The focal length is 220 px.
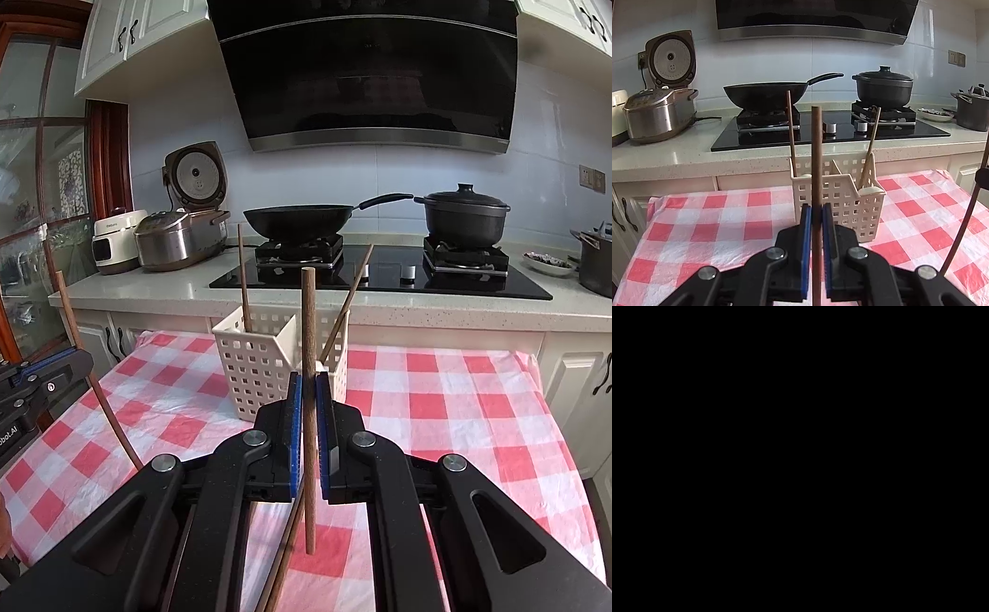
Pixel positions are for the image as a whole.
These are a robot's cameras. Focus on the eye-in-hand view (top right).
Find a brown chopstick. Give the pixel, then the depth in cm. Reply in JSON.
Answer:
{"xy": [817, 171], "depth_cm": 12.0}

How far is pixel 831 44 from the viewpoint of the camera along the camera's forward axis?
99.9 cm

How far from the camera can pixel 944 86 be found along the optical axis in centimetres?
115.6

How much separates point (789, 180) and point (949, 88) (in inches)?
49.86

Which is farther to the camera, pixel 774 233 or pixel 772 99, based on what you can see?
pixel 772 99

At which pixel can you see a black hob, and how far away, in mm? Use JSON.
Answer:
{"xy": [828, 135], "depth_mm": 651}

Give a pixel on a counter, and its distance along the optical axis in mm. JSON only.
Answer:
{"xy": [638, 157], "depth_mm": 560}

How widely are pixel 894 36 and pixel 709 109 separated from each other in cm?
99.2

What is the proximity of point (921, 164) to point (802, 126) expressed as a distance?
0.421m

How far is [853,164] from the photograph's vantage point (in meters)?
0.389

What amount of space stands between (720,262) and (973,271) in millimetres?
440

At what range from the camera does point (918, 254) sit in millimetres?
318

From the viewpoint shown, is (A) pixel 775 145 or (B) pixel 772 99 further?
(B) pixel 772 99

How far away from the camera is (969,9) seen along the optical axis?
0.960 metres

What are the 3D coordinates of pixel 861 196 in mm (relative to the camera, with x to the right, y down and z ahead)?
(93, 67, 323)

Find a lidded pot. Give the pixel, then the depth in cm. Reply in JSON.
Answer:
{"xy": [882, 89], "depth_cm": 73.3}

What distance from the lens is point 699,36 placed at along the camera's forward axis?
89.1 centimetres

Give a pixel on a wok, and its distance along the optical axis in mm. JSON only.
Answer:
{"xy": [767, 95], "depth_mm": 673}

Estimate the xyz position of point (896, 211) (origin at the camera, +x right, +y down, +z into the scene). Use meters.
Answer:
(0.210, 0.130, 0.444)

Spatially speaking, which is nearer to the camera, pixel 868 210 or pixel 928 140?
pixel 868 210

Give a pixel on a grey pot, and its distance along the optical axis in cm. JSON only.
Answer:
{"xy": [974, 112], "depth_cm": 73.1}

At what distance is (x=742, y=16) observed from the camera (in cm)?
77.7

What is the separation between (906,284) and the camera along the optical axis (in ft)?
0.201
